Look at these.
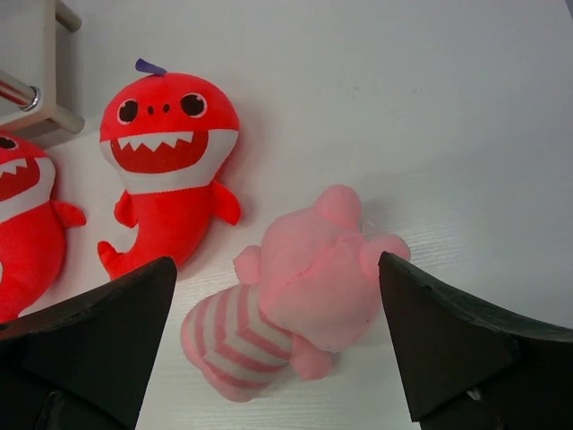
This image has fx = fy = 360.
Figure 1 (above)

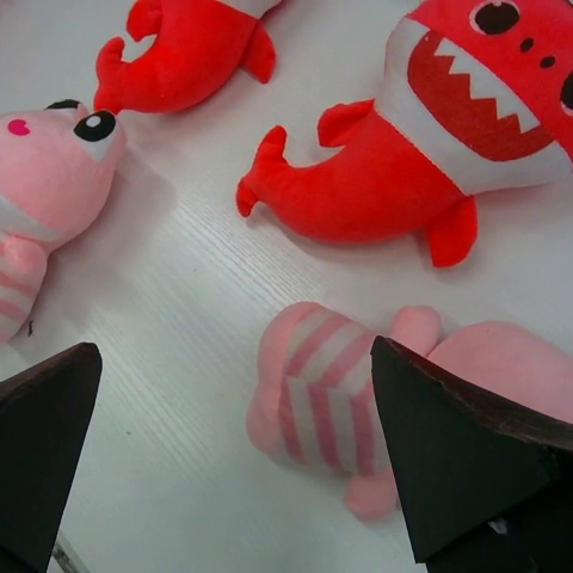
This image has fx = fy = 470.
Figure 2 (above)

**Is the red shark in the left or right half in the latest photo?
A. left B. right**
B

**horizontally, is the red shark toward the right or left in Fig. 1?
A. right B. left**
B

